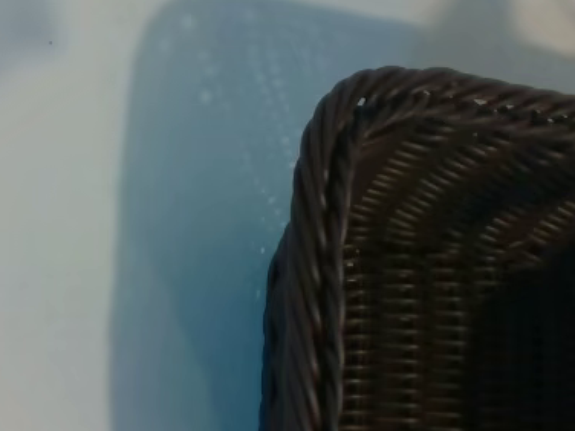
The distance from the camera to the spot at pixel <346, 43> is 32.7cm.
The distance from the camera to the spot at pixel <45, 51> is 28.1cm.
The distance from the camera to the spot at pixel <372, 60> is 33.0cm.
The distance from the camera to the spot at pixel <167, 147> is 29.3cm.
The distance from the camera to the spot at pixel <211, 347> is 28.9cm.
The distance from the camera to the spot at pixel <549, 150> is 25.6cm.
